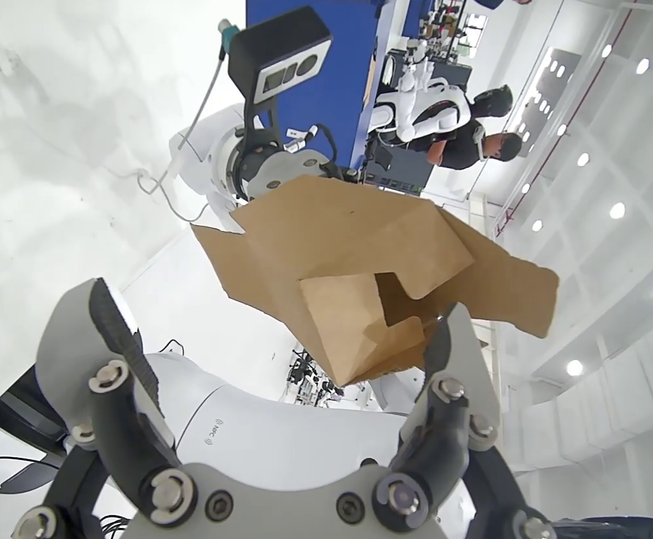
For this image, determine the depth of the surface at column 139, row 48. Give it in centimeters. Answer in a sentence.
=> From the viewpoint of this photo, the surface at column 139, row 48 is 33.7 cm away.
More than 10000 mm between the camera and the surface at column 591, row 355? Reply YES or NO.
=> NO.
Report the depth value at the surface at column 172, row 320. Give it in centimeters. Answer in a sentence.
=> The surface at column 172, row 320 is at a depth of 179.6 cm.
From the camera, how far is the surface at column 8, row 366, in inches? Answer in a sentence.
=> The z-distance from the camera to the surface at column 8, row 366 is 10.9 in.
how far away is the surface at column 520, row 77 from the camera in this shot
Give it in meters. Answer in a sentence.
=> The surface at column 520, row 77 lies at roughly 5.958 m from the camera.
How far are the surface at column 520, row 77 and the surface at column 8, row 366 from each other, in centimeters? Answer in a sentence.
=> The Euclidean distance from the surface at column 520, row 77 to the surface at column 8, row 366 measures 767.5 cm.
